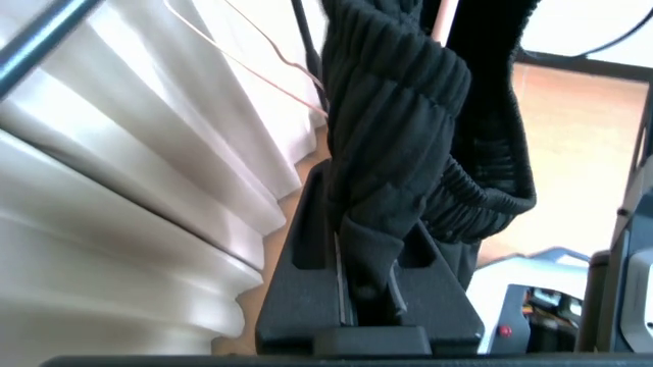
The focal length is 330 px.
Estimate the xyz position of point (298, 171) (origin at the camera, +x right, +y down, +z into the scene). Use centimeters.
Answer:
(-11.4, -5.7, 151.3)

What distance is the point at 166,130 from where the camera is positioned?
2.478ft

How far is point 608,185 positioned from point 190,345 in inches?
63.60

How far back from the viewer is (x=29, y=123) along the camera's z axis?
1.593ft

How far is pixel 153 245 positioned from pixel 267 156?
50.8 cm

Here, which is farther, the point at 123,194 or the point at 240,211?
the point at 240,211

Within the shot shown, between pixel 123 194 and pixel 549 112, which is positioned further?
pixel 549 112

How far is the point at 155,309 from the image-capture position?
0.811 m

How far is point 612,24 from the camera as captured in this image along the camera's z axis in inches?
52.86

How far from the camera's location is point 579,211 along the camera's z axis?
1.241 metres

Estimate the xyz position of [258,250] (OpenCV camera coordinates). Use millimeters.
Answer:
(-261, 266, 1335)

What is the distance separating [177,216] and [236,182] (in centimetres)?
25.8

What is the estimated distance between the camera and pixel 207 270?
3.357ft

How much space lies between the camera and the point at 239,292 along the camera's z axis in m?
1.258

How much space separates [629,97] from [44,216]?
2.021 m

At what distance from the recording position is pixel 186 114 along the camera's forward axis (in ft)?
2.592

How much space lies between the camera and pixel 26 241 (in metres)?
0.537

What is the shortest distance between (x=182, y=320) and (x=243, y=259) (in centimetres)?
31.6

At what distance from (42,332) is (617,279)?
882mm

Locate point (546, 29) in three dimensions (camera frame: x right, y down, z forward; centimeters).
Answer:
(99.4, -69.4, 145.9)
